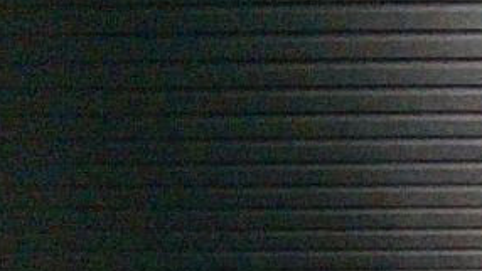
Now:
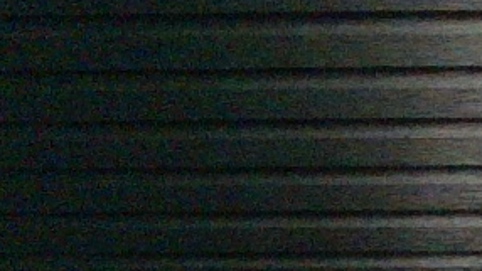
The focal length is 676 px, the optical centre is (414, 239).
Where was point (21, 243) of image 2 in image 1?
[209, 78]
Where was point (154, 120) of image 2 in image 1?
[289, 6]
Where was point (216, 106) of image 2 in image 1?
out of view
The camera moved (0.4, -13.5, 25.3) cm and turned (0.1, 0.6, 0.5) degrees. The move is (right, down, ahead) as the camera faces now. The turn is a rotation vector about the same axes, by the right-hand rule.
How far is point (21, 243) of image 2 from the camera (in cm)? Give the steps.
In image 1: (209, 78)
Lens distortion: small
Without the rotation = (209, 78) rotated by (-0.1, -0.6, -0.5) degrees = (200, 81)
Parallax in x = 200 - 21 = 179 px
Pixels from centre = 200 - 414 = -214 px
Depth = (focal length · move right - pixels from centre · move ahead) / parallax = (676 · 0.4 - (-214) · 25.3) / 179 = (270.4 - (-5414.2)) / 179 = 5684.6 / 179 = 31.8 cm
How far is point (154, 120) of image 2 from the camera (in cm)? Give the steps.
In image 1: (289, 6)
Lens distortion: small
Without the rotation = (289, 6) rotated by (-0.1, -0.6, -0.5) degrees = (280, 8)
Parallax in x = 280 - 154 = 126 px
Pixels from centre = 280 - 414 = -134 px
Depth = (focal length · move right - pixels from centre · move ahead) / parallax = (676 · 0.4 - (-134) · 25.3) / 126 = (270.4 - (-3390.2)) / 126 = 3660.6 / 126 = 29.1 cm
